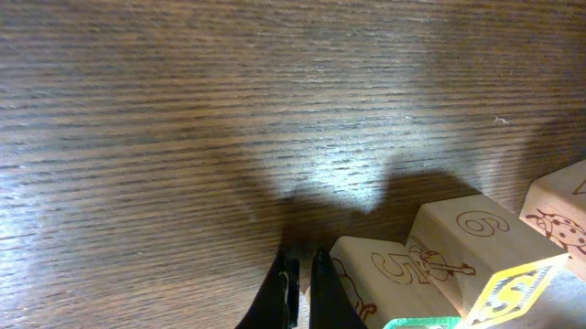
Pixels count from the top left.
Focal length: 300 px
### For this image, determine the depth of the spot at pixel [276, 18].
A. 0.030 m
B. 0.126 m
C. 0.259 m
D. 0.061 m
D.

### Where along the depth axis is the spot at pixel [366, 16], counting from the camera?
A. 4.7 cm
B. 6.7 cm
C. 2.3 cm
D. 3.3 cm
B.

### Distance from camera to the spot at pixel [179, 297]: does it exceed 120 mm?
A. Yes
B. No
B.

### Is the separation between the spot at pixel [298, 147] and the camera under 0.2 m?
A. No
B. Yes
B.

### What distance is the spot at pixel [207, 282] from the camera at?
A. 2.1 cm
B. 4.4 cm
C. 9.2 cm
C.

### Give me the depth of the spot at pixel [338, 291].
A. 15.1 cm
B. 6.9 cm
B.

